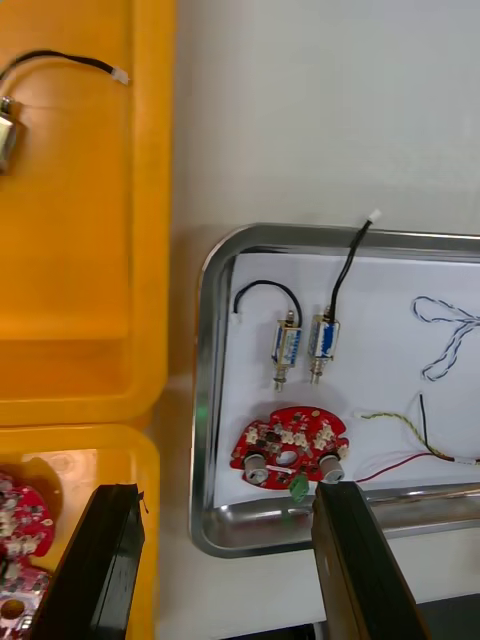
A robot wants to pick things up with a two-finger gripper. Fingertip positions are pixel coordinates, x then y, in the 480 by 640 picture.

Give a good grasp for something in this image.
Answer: [[256, 350], [303, 355]]

